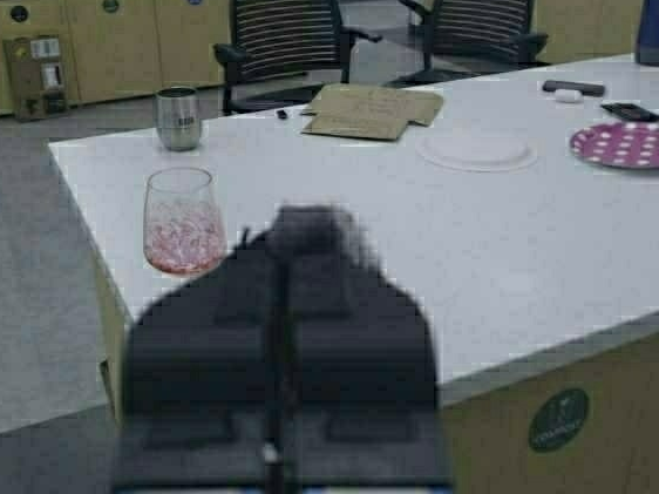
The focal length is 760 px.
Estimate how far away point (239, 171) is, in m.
1.252
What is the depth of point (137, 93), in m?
4.273
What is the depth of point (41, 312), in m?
2.387
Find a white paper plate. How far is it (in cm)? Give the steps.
Pixel: (456, 150)
Endpoints: (419, 151), (535, 151)
Size in the image = 535 − 419 = 116 px
Real size ≈ 20.4 cm
Distance from the camera = focal length × real size ÷ size in the image = 760 × 20.4 ÷ 116 = 133.7 cm
